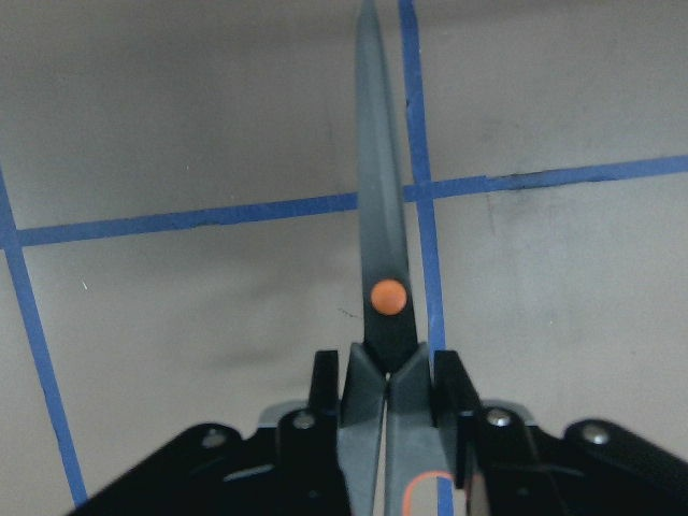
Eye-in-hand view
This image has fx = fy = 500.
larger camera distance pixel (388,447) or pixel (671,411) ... pixel (671,411)
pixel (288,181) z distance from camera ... 0.286 metres
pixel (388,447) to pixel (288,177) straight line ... 0.177 metres
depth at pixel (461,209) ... 0.293 metres
